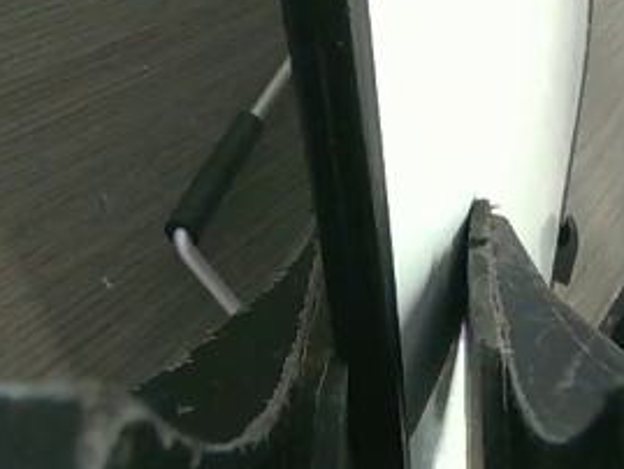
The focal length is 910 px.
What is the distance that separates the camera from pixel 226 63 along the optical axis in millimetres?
312

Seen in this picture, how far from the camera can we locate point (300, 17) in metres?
0.077

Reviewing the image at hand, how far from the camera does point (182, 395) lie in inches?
3.15

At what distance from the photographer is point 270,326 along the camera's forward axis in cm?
10.0

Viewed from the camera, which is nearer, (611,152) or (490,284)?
(490,284)

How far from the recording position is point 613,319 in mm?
518

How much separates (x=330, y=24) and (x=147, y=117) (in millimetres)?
215

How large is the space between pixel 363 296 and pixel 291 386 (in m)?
0.014

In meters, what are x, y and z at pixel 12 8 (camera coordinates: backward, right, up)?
(-0.254, -0.081, 0.062)

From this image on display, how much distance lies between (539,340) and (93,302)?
188 mm

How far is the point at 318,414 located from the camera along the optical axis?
0.283ft

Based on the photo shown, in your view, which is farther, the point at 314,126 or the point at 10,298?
the point at 10,298

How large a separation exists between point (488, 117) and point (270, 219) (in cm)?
17.8

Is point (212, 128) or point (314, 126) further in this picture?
point (212, 128)

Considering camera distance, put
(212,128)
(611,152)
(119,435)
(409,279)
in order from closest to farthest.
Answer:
(119,435) → (409,279) → (212,128) → (611,152)

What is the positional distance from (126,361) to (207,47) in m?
0.105

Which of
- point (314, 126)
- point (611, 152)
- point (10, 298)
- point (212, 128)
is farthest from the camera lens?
point (611, 152)

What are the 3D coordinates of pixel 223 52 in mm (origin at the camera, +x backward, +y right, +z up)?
(-312, -30, 62)

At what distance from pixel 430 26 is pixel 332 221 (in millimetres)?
28

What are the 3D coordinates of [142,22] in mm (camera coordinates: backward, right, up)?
(-287, -53, 67)

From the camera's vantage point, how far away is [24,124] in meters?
0.253

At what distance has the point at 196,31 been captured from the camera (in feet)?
0.996

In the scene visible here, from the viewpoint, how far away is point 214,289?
0.291 meters
